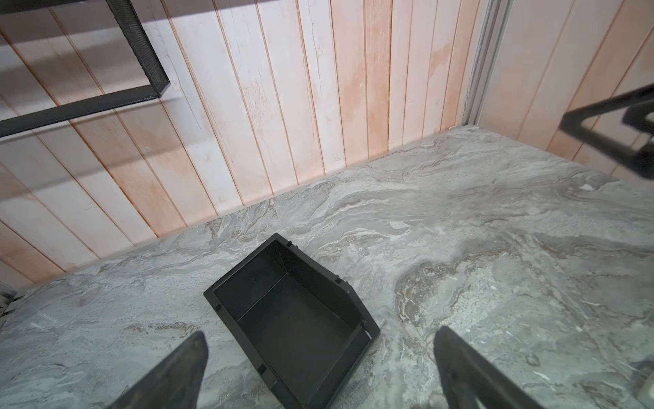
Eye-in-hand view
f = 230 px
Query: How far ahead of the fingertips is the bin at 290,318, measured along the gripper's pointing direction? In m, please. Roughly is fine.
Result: 0.16m from the fingertips.
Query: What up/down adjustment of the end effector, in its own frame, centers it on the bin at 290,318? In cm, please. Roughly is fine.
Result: Go 19cm down.
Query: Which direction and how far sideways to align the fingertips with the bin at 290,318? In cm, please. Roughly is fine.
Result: It's 4cm to the left.
